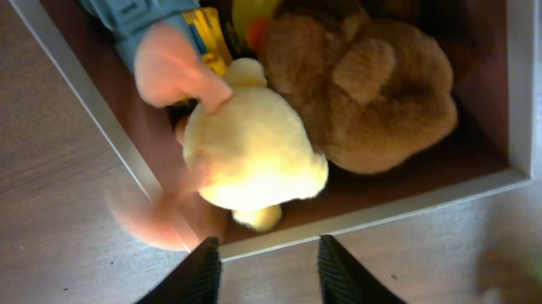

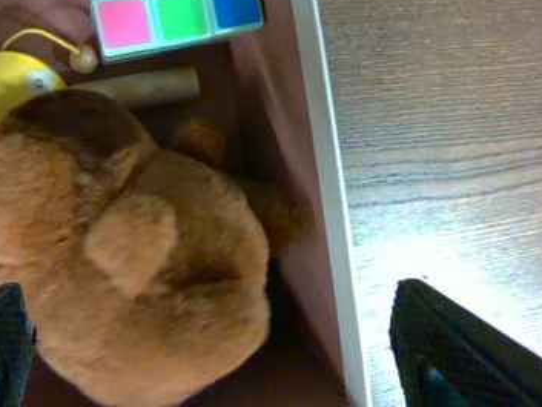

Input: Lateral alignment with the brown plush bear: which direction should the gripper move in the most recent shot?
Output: left
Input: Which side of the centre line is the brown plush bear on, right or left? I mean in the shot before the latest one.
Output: right
